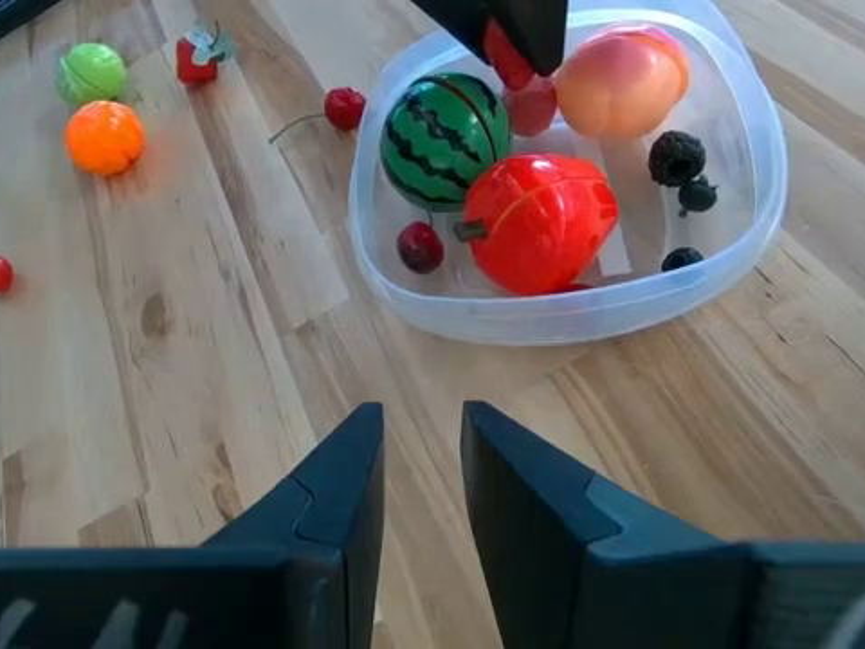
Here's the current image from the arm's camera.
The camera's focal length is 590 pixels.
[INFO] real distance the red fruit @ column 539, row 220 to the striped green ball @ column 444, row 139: 6.2 cm
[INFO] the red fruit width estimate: 5.7 cm
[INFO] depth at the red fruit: 24.5 cm
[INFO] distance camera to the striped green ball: 27.2 cm
